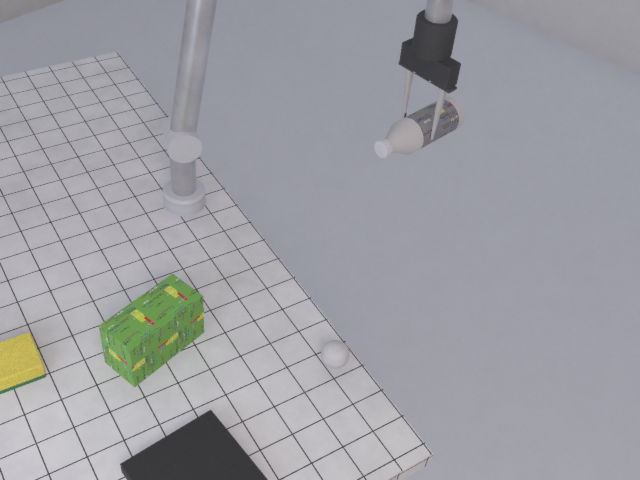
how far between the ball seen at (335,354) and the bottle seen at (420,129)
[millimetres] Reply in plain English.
Somewhere around 451 mm.
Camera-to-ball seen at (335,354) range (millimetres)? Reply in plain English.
1046 mm, roughly.
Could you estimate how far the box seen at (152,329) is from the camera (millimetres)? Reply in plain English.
992 mm, roughly.
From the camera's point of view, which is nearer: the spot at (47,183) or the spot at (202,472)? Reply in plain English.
It looks like the spot at (202,472) is nearer.
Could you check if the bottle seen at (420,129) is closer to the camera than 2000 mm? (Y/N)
Y
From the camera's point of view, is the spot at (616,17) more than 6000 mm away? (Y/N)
N
